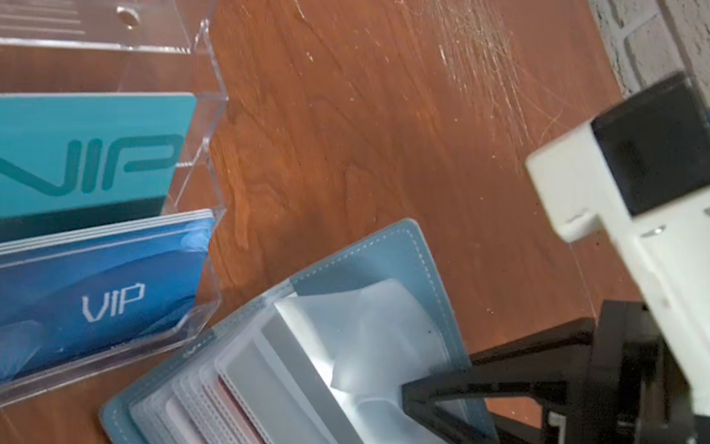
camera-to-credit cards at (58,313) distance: 139 mm
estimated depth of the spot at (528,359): 196 mm
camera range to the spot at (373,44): 370 mm
